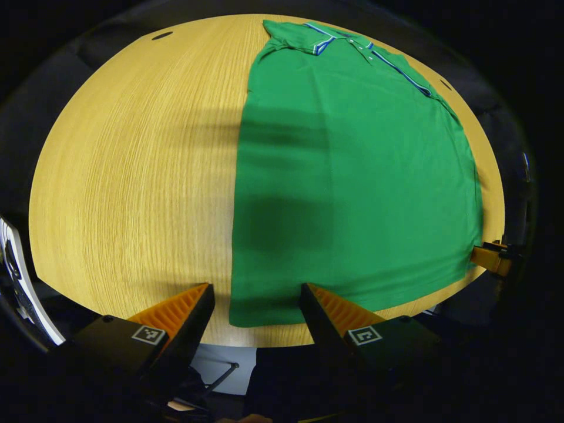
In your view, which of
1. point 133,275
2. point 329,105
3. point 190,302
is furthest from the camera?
point 329,105

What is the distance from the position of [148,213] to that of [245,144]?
0.105m

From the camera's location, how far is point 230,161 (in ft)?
0.468

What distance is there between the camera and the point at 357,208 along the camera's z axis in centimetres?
15.1

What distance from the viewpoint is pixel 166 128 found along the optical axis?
134mm

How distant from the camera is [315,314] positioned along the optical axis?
0.109 metres

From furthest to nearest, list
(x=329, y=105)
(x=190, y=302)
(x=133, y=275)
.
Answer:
(x=329, y=105)
(x=133, y=275)
(x=190, y=302)

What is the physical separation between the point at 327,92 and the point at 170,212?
20.3 centimetres

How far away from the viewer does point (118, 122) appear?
12.4 centimetres

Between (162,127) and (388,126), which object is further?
(388,126)

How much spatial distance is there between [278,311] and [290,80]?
254 mm

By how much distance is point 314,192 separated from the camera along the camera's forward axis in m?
0.147

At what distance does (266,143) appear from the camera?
145 millimetres

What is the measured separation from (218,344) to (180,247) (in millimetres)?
119

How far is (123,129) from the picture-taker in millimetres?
125

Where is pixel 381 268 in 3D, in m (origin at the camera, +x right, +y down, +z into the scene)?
(0.095, 0.059, 0.152)

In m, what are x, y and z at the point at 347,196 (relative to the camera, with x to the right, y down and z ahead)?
(0.055, -0.014, 0.150)

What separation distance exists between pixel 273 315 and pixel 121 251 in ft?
0.506

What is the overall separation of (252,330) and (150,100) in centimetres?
29.0

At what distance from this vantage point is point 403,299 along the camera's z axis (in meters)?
0.156

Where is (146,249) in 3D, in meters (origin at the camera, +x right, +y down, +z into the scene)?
(-0.116, 0.038, 0.129)

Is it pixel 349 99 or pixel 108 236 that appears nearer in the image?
pixel 108 236

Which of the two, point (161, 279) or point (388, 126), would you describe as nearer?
point (161, 279)
